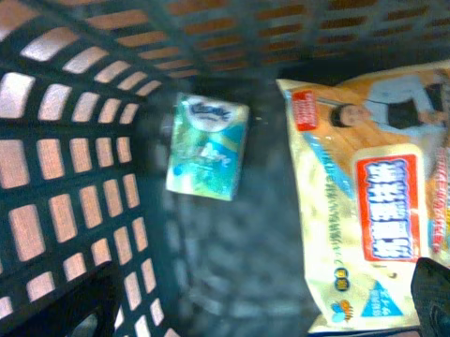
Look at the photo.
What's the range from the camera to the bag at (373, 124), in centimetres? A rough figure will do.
21 centimetres
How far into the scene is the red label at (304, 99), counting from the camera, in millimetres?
215 millimetres
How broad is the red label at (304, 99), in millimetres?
16 millimetres
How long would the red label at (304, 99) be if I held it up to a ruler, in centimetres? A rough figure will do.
3 centimetres
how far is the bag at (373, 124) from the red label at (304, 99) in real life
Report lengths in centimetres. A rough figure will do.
5 centimetres
